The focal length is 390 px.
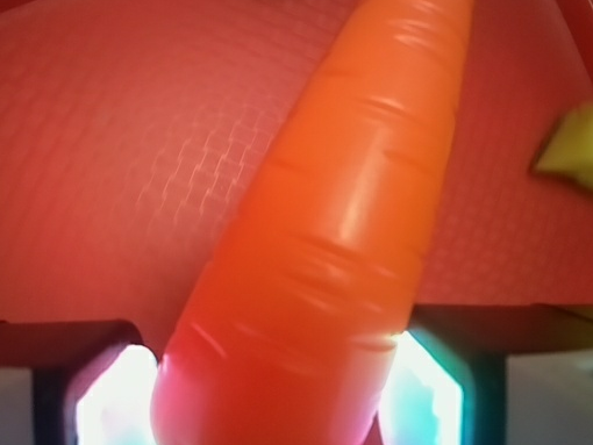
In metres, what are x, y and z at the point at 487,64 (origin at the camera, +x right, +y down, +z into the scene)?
(0.099, -0.081, 0.199)

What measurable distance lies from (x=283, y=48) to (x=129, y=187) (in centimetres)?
9.3

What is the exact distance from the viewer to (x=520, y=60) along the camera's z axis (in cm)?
20.4

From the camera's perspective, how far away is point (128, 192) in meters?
0.155

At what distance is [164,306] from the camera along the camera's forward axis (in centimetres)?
15.9

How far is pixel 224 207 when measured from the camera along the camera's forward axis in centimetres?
16.5

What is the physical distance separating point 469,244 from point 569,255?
6.4 centimetres

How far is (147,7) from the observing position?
156mm

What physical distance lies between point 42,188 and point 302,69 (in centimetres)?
12.5

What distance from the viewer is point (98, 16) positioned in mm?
150

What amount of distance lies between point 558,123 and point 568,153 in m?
0.034

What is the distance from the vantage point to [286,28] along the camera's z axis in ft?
0.563

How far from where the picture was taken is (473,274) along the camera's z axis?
196mm

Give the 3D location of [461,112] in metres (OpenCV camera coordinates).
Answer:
(0.082, -0.055, 0.194)

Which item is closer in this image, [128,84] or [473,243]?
[128,84]

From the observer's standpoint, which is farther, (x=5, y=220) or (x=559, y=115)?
(x=559, y=115)

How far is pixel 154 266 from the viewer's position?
0.158 m

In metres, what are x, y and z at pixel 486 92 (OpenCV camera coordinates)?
(0.097, -0.066, 0.198)

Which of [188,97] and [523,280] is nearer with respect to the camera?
[188,97]

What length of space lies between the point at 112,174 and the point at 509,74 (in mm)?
203

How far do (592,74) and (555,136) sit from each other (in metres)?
0.055
